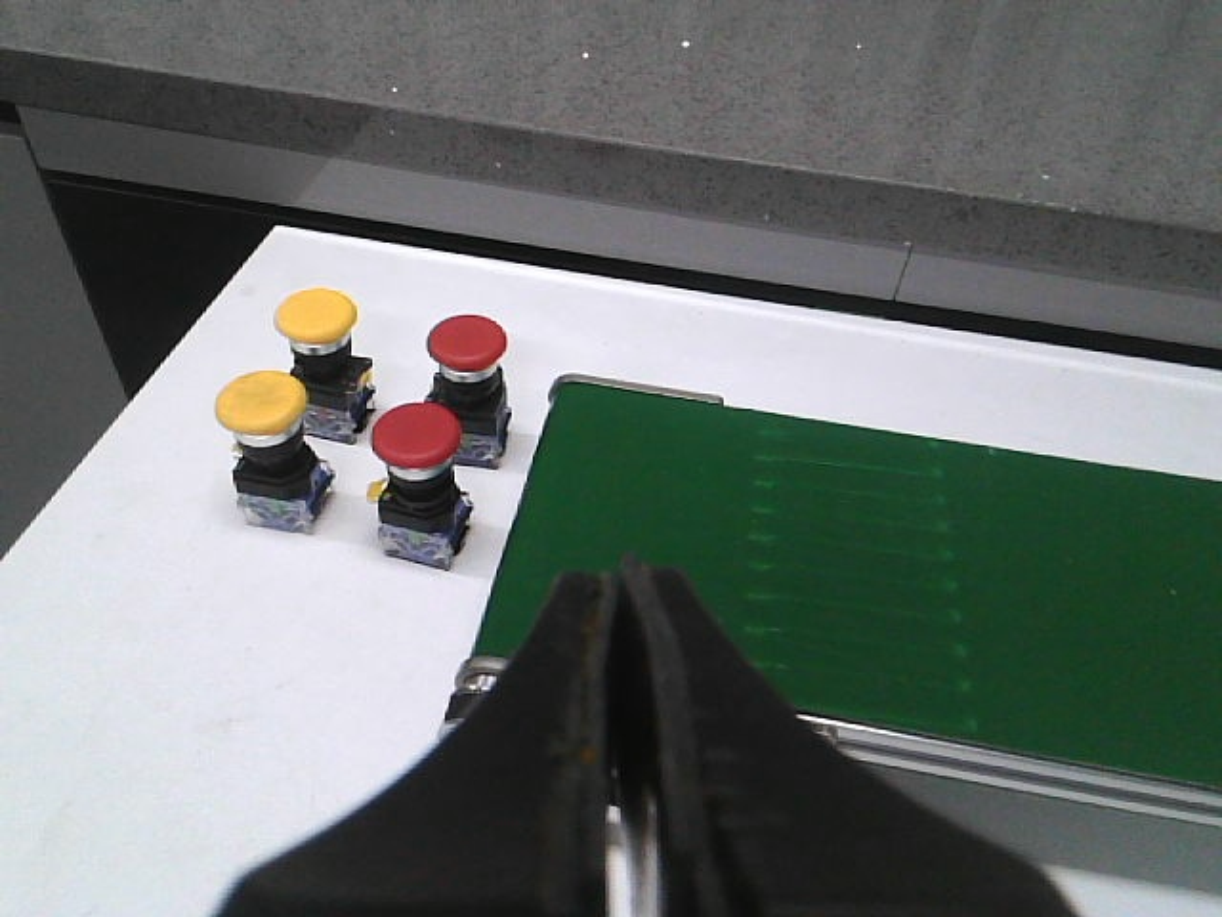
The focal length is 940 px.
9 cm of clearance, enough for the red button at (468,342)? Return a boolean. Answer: True
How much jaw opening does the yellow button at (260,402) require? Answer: ~3.7 cm.
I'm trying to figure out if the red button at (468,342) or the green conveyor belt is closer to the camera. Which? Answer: The green conveyor belt.
